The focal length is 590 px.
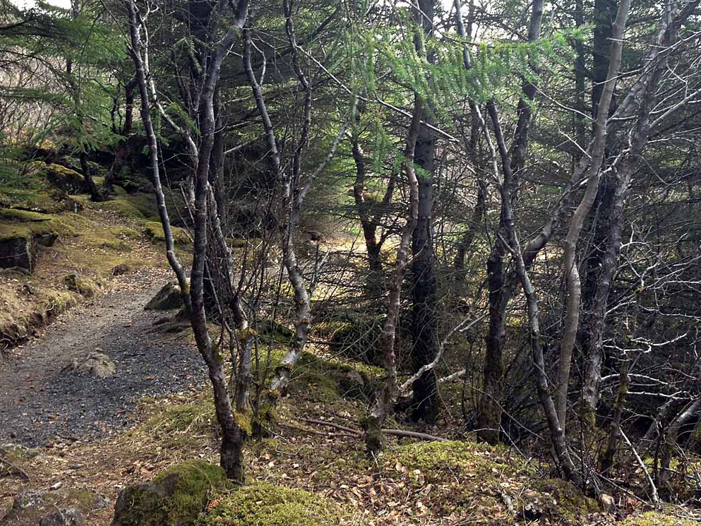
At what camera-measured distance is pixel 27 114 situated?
49.4 ft

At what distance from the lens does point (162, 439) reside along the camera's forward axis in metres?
5.69

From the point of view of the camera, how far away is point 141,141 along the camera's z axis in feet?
65.9

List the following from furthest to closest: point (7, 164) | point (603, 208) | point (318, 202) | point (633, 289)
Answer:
point (7, 164) > point (318, 202) > point (603, 208) > point (633, 289)

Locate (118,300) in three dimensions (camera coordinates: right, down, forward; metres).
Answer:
(-4.56, 0.72, 11.69)

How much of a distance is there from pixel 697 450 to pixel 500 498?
13.7 ft

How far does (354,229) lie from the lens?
9493 millimetres

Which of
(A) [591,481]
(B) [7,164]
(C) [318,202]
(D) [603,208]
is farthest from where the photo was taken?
(B) [7,164]

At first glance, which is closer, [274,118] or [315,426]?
[315,426]

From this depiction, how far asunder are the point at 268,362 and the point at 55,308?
6.88 meters

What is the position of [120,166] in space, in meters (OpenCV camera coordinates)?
(-7.77, -3.25, 19.71)

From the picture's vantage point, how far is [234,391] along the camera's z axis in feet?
16.0

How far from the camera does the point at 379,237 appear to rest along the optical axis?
33.6ft

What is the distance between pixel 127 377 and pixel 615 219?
6164 mm

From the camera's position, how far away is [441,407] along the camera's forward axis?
6.96m

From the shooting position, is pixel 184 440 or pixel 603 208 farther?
pixel 603 208

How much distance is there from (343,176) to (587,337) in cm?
396

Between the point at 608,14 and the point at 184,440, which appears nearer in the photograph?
the point at 184,440

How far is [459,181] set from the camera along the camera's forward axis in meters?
8.25

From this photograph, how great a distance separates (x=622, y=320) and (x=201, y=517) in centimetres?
408

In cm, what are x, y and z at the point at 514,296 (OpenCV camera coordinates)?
(178, 36, 644)

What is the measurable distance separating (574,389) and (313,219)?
4587mm

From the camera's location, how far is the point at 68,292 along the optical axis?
1095 centimetres
